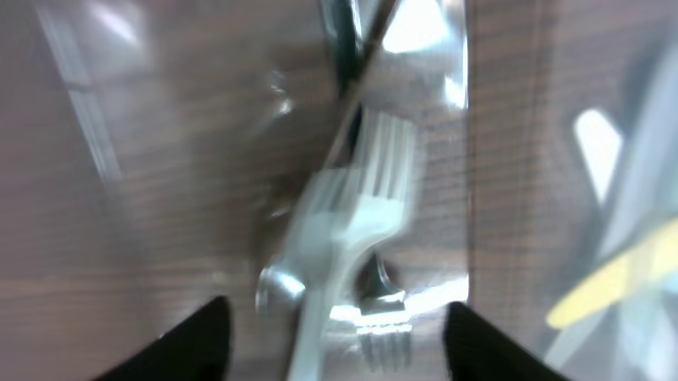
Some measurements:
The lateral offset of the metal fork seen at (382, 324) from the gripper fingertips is 0.9 in to the right.
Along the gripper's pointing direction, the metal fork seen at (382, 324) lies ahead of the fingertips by 2.5 in.
